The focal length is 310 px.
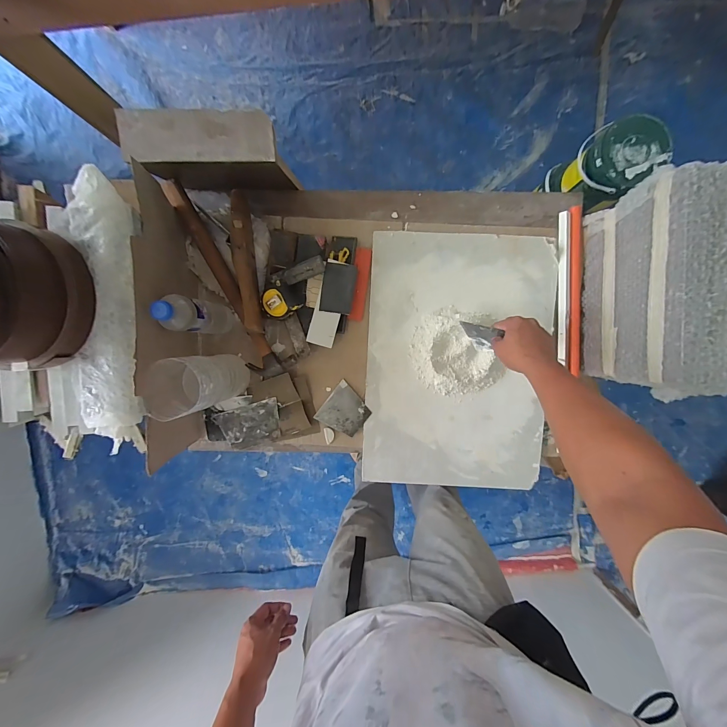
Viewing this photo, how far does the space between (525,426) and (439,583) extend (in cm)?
38.2

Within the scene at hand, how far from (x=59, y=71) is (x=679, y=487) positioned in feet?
4.77

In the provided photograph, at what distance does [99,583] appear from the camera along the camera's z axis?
1.35 metres

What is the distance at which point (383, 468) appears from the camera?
722 millimetres

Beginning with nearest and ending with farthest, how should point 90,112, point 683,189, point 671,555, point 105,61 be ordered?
point 671,555 → point 683,189 → point 90,112 → point 105,61

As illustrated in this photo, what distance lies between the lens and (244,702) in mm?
432

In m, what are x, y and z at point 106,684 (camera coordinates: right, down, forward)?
(-0.935, 1.169, 1.140)

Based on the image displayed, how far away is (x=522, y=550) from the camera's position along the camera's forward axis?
128.3 centimetres

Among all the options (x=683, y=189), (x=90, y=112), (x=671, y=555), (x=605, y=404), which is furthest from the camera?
(x=90, y=112)

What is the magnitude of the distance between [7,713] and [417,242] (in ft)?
6.26

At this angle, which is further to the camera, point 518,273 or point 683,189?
point 518,273

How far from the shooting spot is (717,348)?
458 millimetres

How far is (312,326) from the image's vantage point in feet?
2.19

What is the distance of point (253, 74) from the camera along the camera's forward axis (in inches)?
45.62

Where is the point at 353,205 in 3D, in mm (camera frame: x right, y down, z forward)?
(-22, -353, 699)

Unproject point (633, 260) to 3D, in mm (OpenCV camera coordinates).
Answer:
(472, -180, 547)

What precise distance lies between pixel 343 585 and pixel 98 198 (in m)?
0.74

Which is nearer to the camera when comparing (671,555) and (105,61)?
(671,555)

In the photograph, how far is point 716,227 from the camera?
450 mm

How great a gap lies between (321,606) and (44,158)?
5.668ft

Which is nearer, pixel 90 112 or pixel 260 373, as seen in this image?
pixel 260 373

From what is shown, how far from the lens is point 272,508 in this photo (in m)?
1.31

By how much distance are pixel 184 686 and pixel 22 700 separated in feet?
1.67
